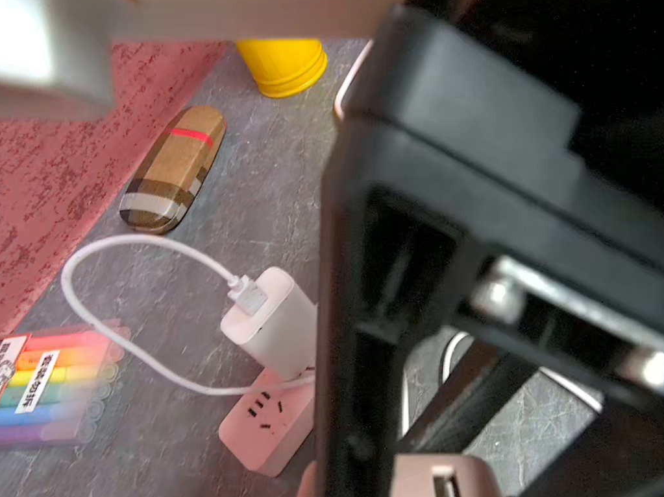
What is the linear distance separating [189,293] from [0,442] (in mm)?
171

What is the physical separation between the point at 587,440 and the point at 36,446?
43.1cm

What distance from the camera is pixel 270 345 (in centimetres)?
26.0

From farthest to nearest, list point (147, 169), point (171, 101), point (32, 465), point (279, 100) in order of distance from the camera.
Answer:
1. point (171, 101)
2. point (279, 100)
3. point (147, 169)
4. point (32, 465)

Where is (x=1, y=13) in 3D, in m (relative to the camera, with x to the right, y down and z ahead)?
(-0.038, -0.026, 0.060)

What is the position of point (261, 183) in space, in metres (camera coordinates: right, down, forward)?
(-0.067, -0.061, 0.470)

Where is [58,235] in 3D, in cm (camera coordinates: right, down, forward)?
(-29.5, -1.1, 53.9)

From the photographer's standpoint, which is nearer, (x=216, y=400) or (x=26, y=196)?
(x=216, y=400)

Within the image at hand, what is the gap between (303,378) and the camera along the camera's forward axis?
28.1cm

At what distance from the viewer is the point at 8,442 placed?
1.236 feet

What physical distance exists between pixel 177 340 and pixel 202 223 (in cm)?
12.4

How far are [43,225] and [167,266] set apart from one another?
6.65 inches

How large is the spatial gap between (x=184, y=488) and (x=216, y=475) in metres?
0.02

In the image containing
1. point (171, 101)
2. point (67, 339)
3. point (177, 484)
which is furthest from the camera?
point (171, 101)

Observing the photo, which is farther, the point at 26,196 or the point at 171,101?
the point at 171,101

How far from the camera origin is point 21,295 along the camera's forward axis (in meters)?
0.52

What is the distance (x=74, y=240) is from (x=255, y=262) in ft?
0.87

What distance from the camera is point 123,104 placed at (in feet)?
1.92

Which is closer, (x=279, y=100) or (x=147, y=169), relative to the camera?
(x=147, y=169)

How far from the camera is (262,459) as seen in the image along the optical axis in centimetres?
26.7

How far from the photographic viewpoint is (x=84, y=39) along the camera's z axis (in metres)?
0.07

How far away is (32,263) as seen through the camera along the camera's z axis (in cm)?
52.1

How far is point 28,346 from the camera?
0.43 meters
